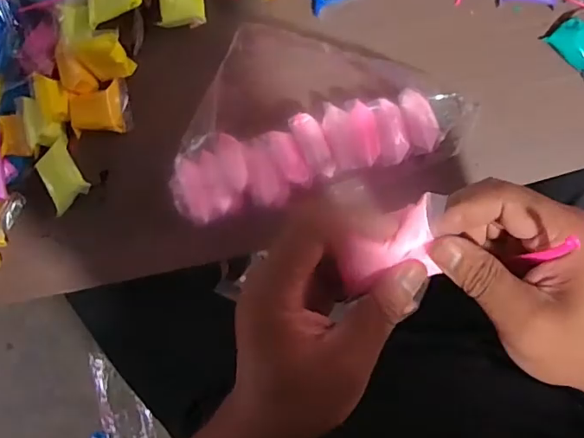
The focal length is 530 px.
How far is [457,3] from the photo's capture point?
0.449 meters

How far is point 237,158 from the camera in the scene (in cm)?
43.5

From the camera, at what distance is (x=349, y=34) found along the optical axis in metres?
0.470

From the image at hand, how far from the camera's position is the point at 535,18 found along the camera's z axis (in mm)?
438

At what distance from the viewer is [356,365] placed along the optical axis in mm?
259

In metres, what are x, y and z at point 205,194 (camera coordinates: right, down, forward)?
(-0.072, -0.019, 0.439)

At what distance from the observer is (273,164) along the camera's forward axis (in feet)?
1.410

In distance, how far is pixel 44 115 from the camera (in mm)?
477

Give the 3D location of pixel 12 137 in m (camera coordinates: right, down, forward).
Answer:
(-0.291, -0.069, 0.487)

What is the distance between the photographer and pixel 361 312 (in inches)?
10.45

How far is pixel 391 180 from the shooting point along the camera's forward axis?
47.9 centimetres
